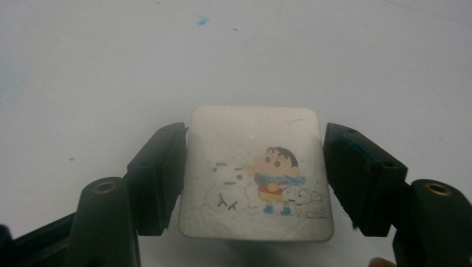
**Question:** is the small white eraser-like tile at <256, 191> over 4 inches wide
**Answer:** no

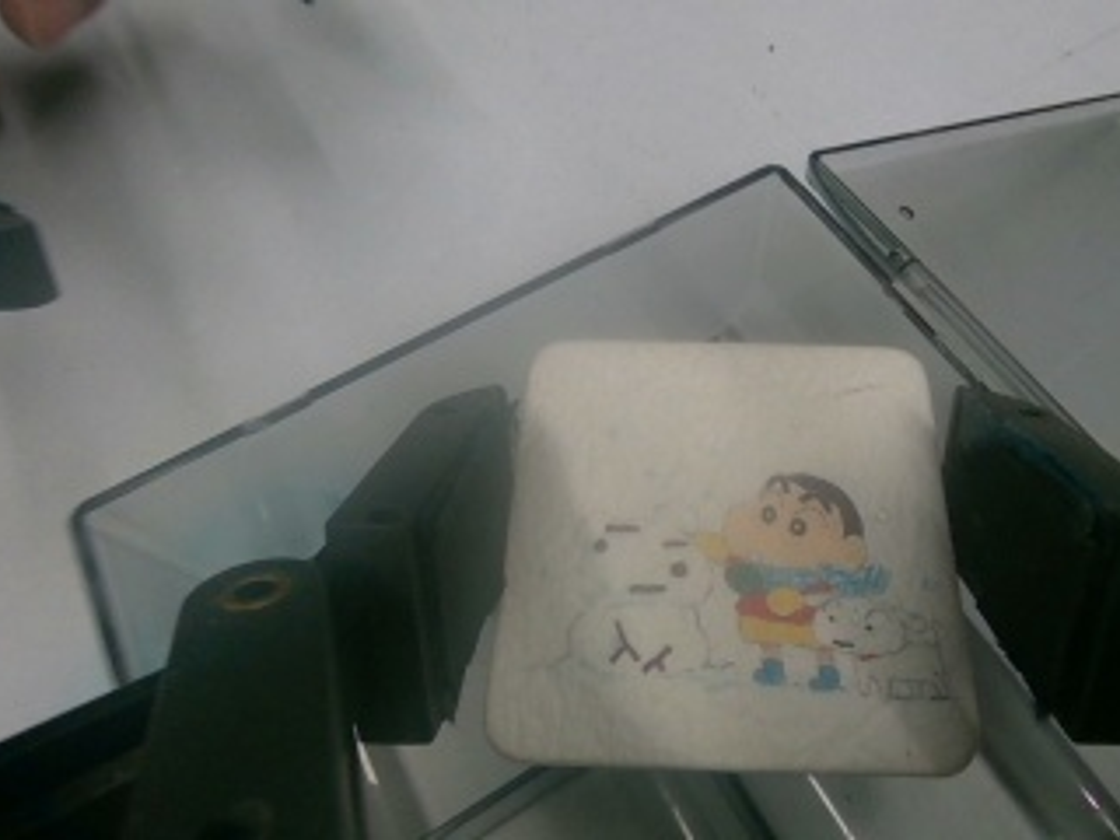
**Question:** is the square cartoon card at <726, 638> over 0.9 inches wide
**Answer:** yes

